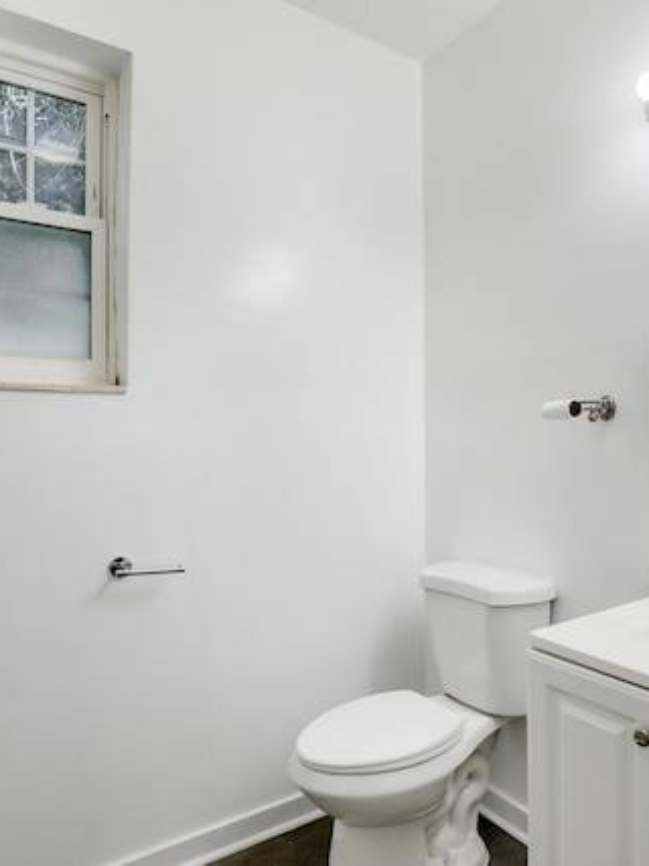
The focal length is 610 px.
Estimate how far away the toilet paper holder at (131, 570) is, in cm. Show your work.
Endpoints: (107, 567), (185, 568)
Real size ≈ 21.0 cm
Apparent size = √((185 - 107)² + (568 - 567)²) = 78 px
Distance = focal length · real size / apparent size = 610 · 21.0 / 78 = 164.2 cm
